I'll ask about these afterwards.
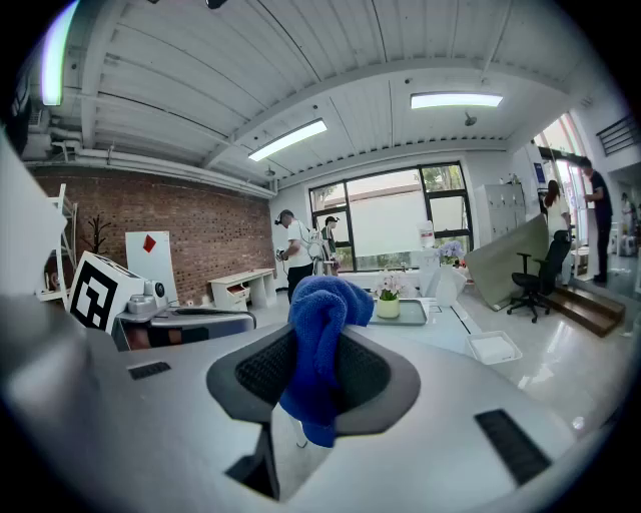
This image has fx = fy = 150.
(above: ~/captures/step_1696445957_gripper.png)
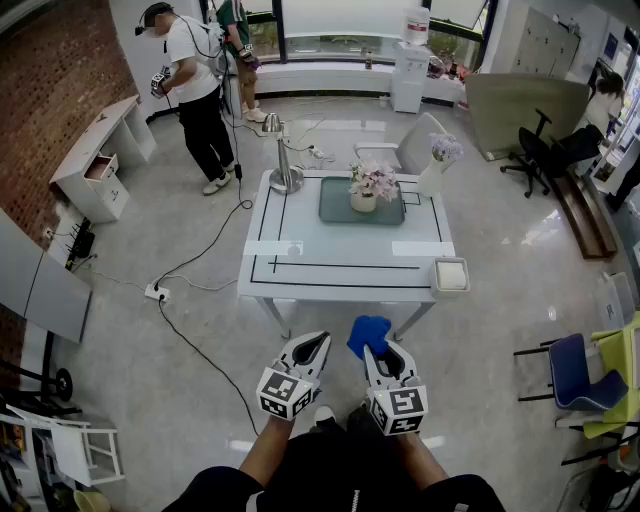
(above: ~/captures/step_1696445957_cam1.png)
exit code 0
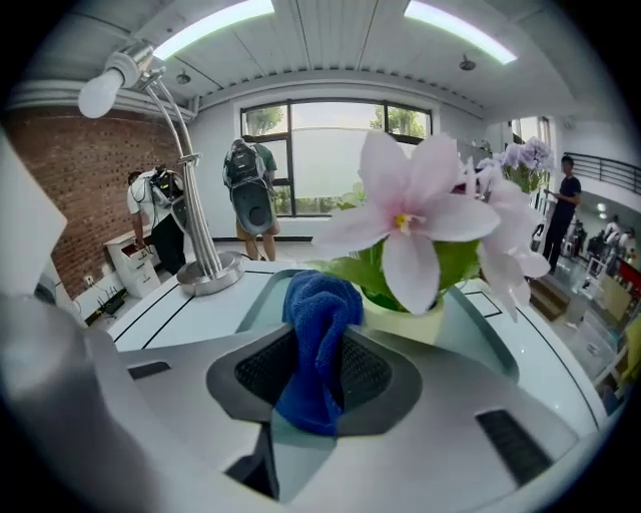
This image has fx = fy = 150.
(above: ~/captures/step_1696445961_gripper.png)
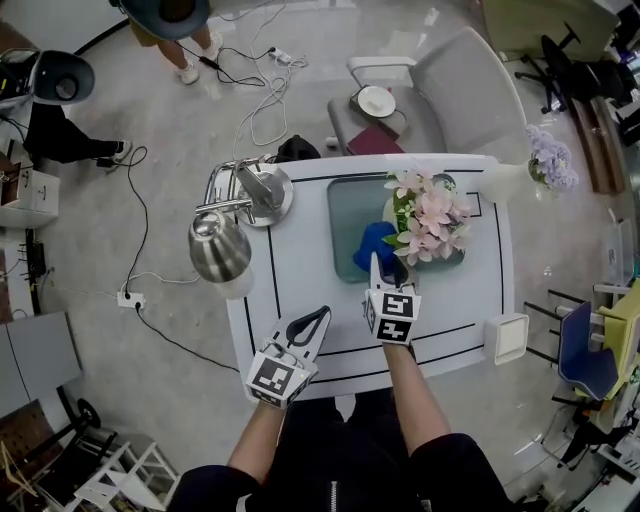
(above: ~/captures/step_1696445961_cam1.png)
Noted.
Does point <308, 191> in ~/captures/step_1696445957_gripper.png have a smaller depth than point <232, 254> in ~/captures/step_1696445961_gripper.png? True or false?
False
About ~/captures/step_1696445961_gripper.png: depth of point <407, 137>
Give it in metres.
About 2.16 metres
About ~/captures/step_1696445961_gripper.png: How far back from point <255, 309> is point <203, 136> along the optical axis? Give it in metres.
About 1.84 metres
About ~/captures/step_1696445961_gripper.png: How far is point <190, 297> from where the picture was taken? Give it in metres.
About 0.23 metres
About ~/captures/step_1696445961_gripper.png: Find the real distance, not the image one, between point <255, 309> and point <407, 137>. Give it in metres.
About 3.45 metres
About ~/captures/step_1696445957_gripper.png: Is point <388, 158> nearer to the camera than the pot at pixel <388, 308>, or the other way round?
The pot at pixel <388, 308>
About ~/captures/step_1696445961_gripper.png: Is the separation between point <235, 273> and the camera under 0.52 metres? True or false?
True
